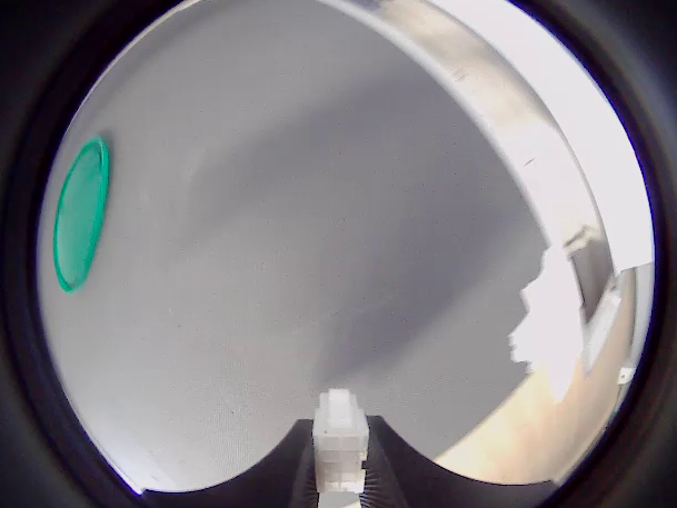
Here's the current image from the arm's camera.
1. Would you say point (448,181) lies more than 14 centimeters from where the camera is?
No
